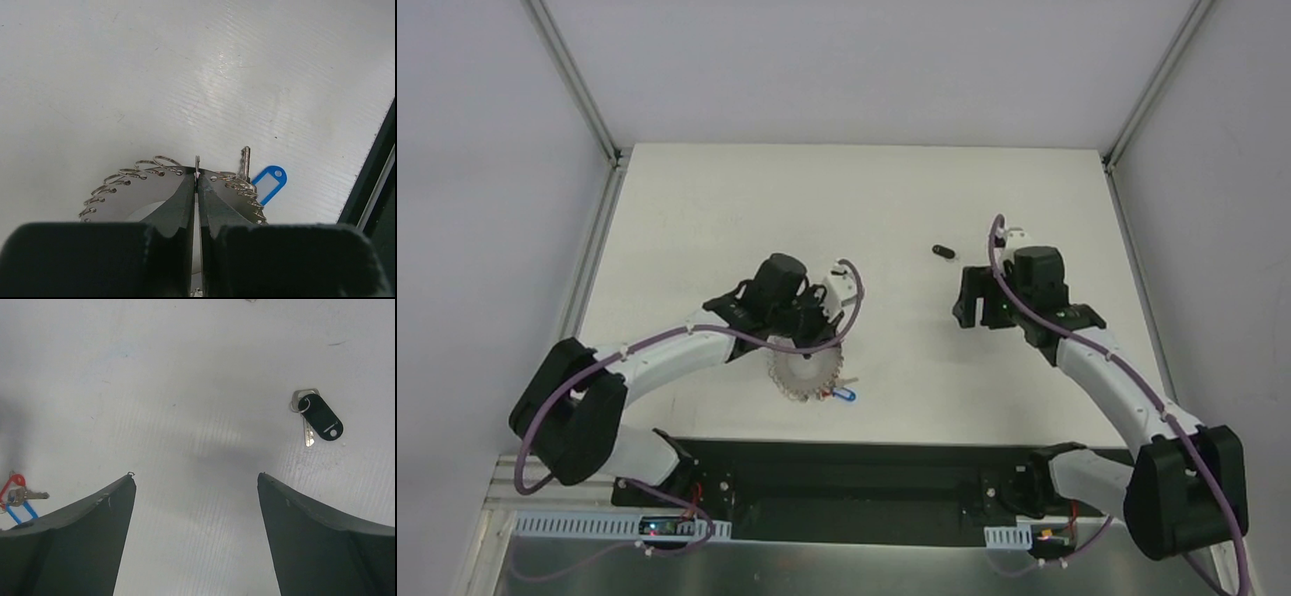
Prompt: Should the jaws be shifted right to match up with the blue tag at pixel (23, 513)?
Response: no

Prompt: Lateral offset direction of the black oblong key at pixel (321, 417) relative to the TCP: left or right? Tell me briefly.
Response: Right, no doubt.

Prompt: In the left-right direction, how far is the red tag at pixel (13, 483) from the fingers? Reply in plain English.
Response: Roughly 23.2 cm to the left for the red tag at pixel (13, 483).

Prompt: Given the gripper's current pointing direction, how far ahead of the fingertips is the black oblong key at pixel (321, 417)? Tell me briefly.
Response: Estimated 8.0 cm.

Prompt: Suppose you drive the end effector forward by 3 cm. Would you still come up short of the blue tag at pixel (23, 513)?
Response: yes

